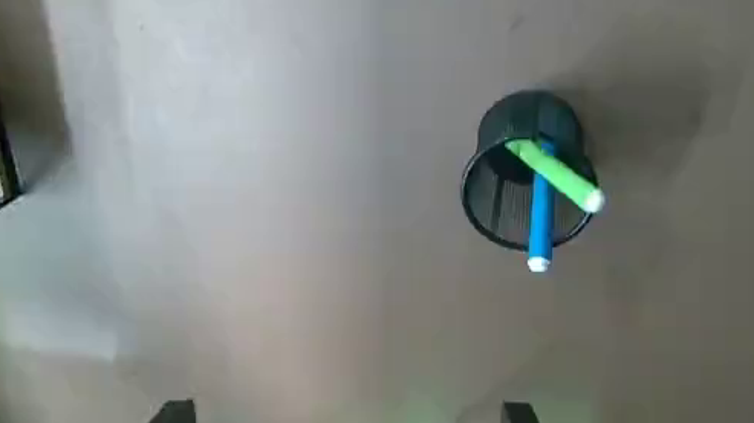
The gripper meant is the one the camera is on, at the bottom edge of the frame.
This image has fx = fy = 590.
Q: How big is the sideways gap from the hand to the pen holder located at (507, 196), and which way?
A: 106 mm right
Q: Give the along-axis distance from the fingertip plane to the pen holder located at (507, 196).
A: about 329 mm
